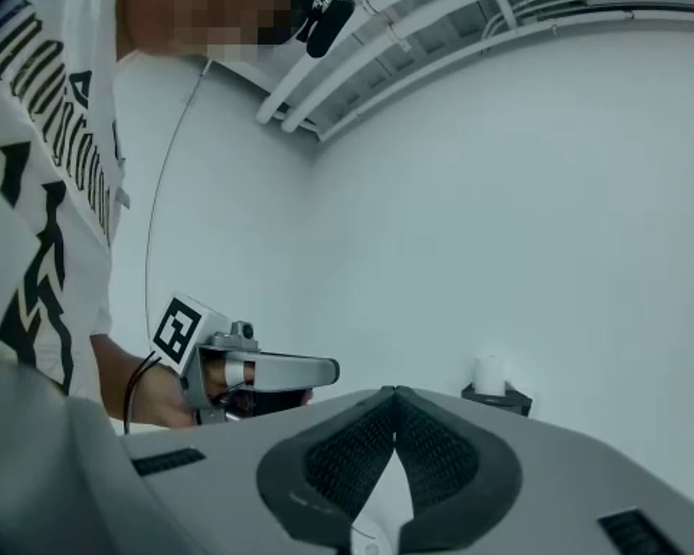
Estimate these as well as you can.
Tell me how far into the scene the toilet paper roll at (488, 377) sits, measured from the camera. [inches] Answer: That's 17.8 inches.
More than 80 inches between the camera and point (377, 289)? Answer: Nope.
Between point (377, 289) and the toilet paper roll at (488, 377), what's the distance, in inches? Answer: They're about 21.3 inches apart.
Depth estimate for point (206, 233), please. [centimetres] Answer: That's 109.2 centimetres.
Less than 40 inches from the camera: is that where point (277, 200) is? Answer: Nope.
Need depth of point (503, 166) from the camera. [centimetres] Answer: That's 58.3 centimetres.
